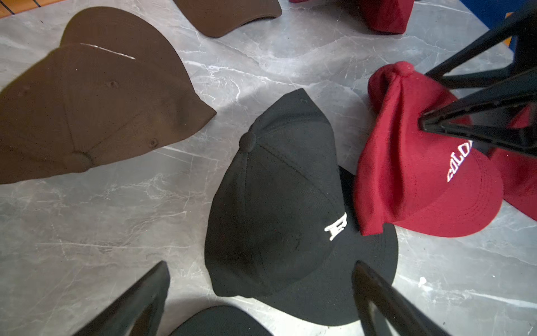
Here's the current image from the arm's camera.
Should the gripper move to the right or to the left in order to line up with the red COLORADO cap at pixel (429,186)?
Right.

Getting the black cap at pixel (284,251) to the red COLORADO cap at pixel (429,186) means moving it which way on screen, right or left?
Right.

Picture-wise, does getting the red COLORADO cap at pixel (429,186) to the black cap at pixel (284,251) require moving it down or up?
Down.

